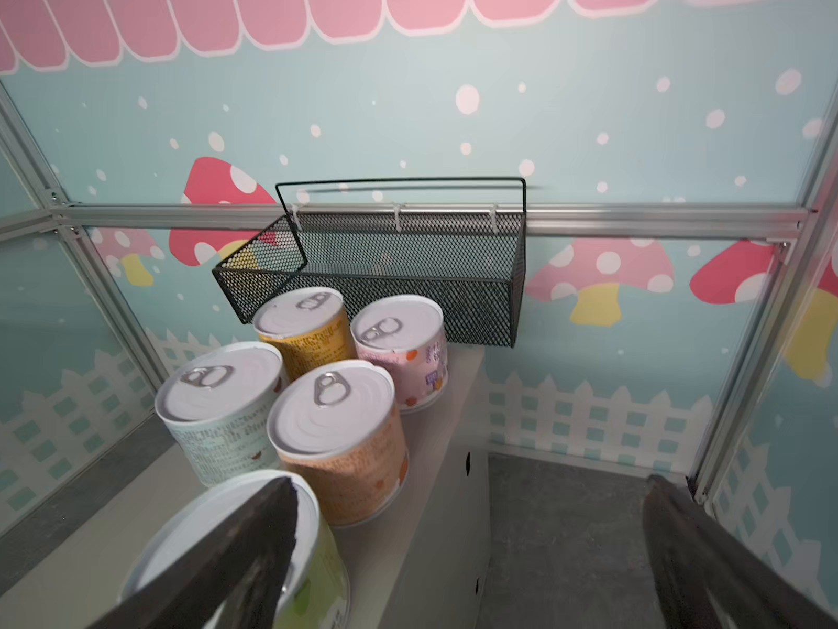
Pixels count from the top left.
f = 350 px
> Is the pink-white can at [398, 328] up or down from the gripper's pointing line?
down
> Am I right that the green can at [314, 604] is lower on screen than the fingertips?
yes
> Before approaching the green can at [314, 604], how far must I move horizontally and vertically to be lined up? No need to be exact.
left: 64 mm, down: 88 mm
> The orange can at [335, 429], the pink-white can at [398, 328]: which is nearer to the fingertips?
the orange can
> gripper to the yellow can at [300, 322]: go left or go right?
left
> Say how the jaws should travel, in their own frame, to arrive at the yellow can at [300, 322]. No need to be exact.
left: 139 mm, down: 61 mm, forward: 198 mm
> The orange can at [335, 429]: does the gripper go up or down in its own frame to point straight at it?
down
